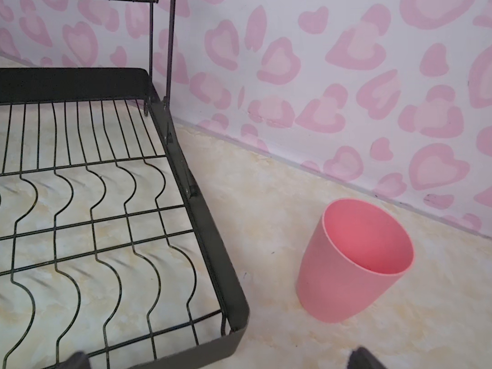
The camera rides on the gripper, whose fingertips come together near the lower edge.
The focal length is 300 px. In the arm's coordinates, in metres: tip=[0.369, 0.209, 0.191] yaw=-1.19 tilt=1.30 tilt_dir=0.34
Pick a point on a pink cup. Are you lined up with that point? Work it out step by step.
Pink cup: pixel (335, 273)
Where the gripper would land, going straight down: below the image
Gap right in the image ≈ 0.116 m
Gap up in the image ≈ 0.110 m
Image right, in the arm's axes = (cos(yaw), sin(yaw)) = (cos(-1.19), sin(-1.19)) = (0.372, -0.928)
Image up, in the arm's axes = (-sin(yaw), cos(yaw)) = (0.928, 0.372)
Move = gap right × image right + gap up × image up = 0.116 × (0.372, -0.928) + 0.110 × (0.928, 0.372) = (0.145, -0.067) m
Goal = tip + move = (0.369, 0.209) + (0.145, -0.067) = (0.514, 0.142) m
Length of the move = √(0.145² + (-0.067)²) = 0.160 m
Lined up (within 0.02 m)? 0.160 ≥ 0.02, so no
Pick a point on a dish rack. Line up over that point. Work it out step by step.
Dish rack: pixel (15, 223)
Where the gripper would land, going straight down: below the image
Gap right in the image ≈ -0.179 m
Gap up in the image ≈ 0.171 m
Image right, in the arm's axes = (cos(yaw), sin(yaw)) = (cos(-1.19), sin(-1.19)) = (0.372, -0.928)
Image up, in the arm's axes = (-sin(yaw), cos(yaw)) = (0.928, 0.372)
Move = gap right × image right + gap up × image up = -0.179 × (0.372, -0.928) + 0.171 × (0.928, 0.372) = (0.092, 0.230) m
Goal = tip + move = (0.369, 0.209) + (0.092, 0.230) = (0.461, 0.439) m
Length of the move = √(0.092² + 0.230²) = 0.248 m
Lined up to begin with (within 0.02 m)? 0.248 ≥ 0.02, so no
